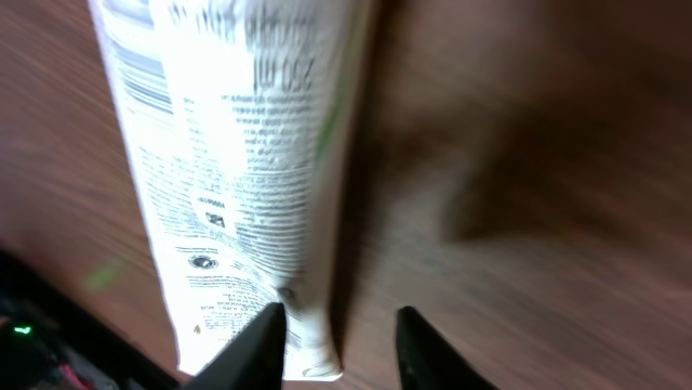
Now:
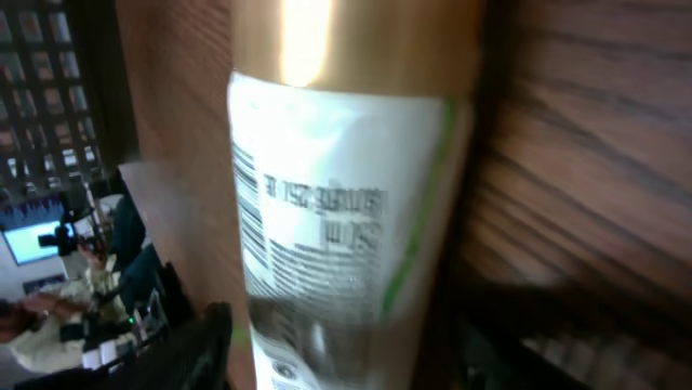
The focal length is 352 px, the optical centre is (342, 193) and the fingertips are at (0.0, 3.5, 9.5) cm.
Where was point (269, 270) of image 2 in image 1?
[184, 140]
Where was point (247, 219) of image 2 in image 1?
[138, 81]
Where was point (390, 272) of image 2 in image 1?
[324, 117]
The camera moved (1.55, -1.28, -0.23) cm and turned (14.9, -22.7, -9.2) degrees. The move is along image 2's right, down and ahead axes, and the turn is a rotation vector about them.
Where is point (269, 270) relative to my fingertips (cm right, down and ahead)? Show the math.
In image 1: (184, 140)
Lens distortion: small
With the camera's turn undone = (184, 140) rotated by (-14.9, 22.7, 9.2) degrees = (336, 222)
Disparity in x = 336 − 269 = 67 px
Pixels from centre = 336 − 342 = -6 px
Depth = (focal length × move right − pixels from centre × move ahead) / disparity = (352 × 1.55 − (-6) × (-0.23)) / 67 = (545.6 − 1.38) / 67 = 544.22 / 67 = 8.1 cm
Right of the camera = (x − centre x) × depth / focal length = (269 − 342) × 8.1 / 352 = -1.7 cm
Down from the camera = (y − centre y) × depth / focal length = (270 − 193) × 8.1 / 352 = 1.8 cm
From the fingertips = (right, down, depth) − fingertips = (-1.7, 1.8, 8.1) − (0.0, 3.5, 9.5) = (-1.7, -1.7, -1.4) cm
Would the fingertips close on that exact spot? no
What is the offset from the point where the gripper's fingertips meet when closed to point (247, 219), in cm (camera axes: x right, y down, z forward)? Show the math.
In image 1: (138, 81)
Lens distortion: small
With the camera's turn undone = (138, 81) rotated by (-14.9, 22.7, 9.2) degrees = (312, 168)
Disparity in x = 312 − 247 = 65 px
Pixels from centre = 312 − 342 = -30 px
Depth = (focal length × move right − pixels from centre × move ahead) / disparity = (352 × 1.55 − (-30) × (-0.23)) / 65 = (545.6 − 6.9) / 65 = 538.7 / 65 = 8.3 cm
Right of the camera = (x − centre x) × depth / focal length = (247 − 342) × 8.3 / 352 = -2.2 cm
Down from the camera = (y − centre y) × depth / focal length = (219 − 193) × 8.3 / 352 = 0.6 cm
From the fingertips = (right, down, depth) − fingertips = (-2.2, 0.6, 8.3) − (0.0, 3.5, 9.5) = (-2.2, -2.9, -1.2) cm
Would the fingertips close on that exact spot? no
